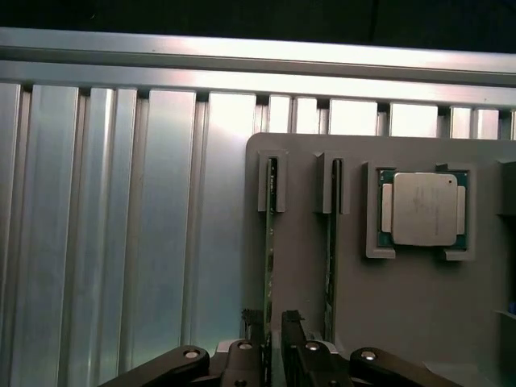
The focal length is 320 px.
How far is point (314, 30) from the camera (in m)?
1.064
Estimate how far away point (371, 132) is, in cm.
20.7
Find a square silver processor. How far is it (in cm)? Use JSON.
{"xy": [423, 197], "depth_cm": 18.4}
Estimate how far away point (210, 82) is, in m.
0.209
